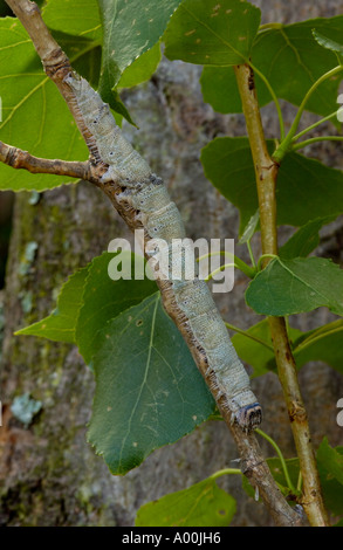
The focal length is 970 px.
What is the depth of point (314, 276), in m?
0.178
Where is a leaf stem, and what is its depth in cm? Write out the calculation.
Position in the image: (274, 98)
Edges: (252, 63), (283, 138)
Apparent span = sqrt((283 - 252)**2 + (138 - 63)**2) = 81 px
True span ~ 1.6 cm
Distance from the camera = focal length * true span / apparent span = 970 * 1.6 / 81 = 19.2 cm
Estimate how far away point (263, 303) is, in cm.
17.2
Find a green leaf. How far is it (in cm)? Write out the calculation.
Position in the image: (144, 387)
Edges: (132, 467), (156, 294)
Apparent span = sqrt((156 - 132)**2 + (467 - 294)**2) = 175 px
True span ~ 3.3 cm
Distance from the camera = focal length * true span / apparent span = 970 * 3.3 / 175 = 18.3 cm
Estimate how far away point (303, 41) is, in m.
0.206
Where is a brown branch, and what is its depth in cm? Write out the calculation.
Position in the image: (278, 324)
Edges: (242, 64), (316, 524)
Apparent span = sqrt((316 - 242)**2 + (524 - 64)**2) = 466 px
True span ~ 8.8 cm
Distance from the camera = focal length * true span / apparent span = 970 * 8.8 / 466 = 18.3 cm
